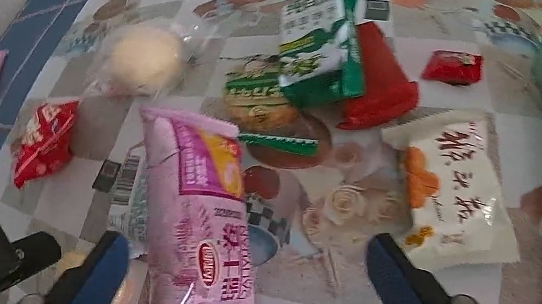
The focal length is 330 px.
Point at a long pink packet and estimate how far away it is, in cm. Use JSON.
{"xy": [199, 220], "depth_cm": 12.7}
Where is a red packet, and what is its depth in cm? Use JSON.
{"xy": [377, 82], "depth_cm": 17.1}
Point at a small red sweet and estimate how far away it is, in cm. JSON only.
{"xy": [451, 68], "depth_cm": 17.6}
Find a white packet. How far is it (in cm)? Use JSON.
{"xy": [453, 187], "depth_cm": 13.6}
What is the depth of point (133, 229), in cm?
17.1
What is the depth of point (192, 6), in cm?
30.4
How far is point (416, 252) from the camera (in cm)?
13.2
